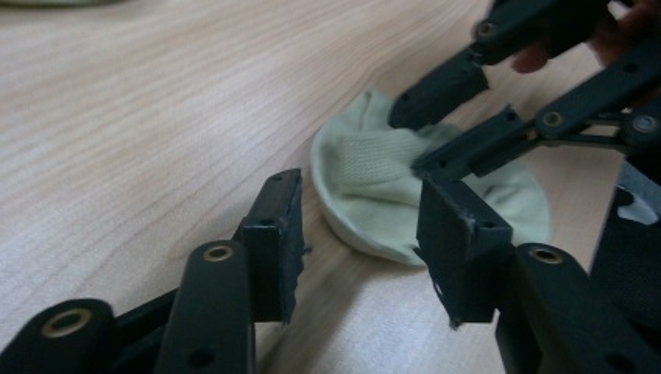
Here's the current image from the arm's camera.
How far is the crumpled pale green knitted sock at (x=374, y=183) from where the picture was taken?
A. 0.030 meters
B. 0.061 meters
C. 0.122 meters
C

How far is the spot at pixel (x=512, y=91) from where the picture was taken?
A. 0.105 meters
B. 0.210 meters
B

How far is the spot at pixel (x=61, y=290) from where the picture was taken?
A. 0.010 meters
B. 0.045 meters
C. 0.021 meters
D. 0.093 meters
D

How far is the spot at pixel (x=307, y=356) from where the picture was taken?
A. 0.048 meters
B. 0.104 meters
B

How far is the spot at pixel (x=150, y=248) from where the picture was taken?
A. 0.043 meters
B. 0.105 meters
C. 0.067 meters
B

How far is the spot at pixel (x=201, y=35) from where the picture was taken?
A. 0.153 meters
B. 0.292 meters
A

